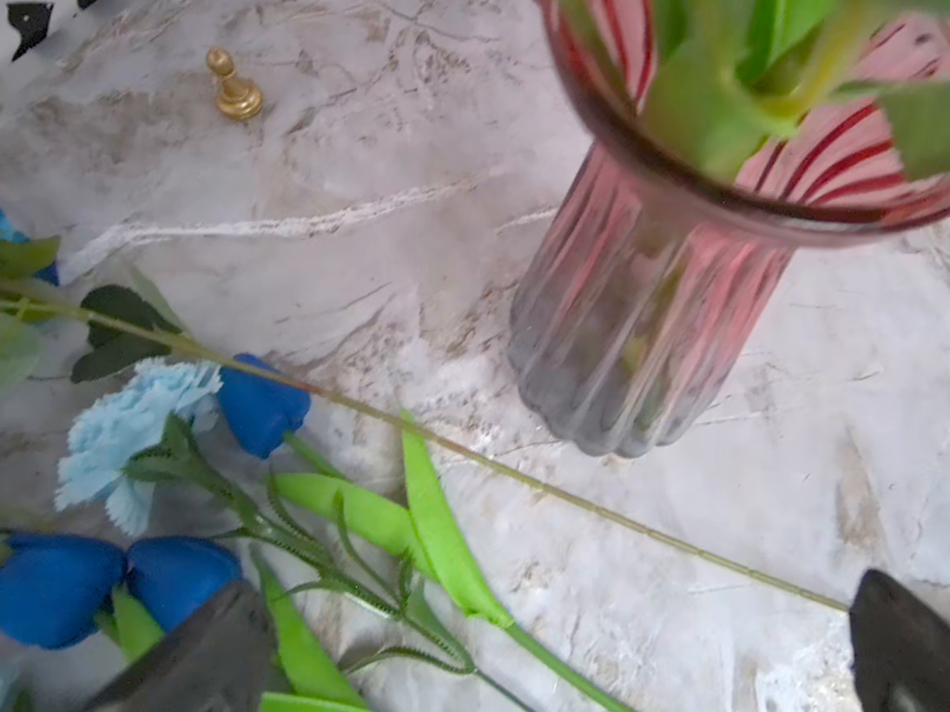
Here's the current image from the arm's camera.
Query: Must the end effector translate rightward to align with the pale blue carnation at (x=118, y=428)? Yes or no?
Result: No.
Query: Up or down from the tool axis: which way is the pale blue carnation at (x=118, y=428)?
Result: Down.
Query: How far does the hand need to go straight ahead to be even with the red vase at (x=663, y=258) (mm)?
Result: 79mm.
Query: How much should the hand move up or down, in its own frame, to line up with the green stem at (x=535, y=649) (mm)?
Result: 160mm down.
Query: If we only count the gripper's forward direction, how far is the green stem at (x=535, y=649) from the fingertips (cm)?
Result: 9.3cm.
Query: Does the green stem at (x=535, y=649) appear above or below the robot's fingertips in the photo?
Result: Below.
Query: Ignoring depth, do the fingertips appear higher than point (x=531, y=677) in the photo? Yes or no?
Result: Yes.
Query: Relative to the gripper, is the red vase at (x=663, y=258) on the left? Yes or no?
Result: No.
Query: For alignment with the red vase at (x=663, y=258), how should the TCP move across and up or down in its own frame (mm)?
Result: 28mm right and 20mm up.
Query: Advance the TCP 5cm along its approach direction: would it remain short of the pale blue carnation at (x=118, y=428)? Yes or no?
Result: Yes.
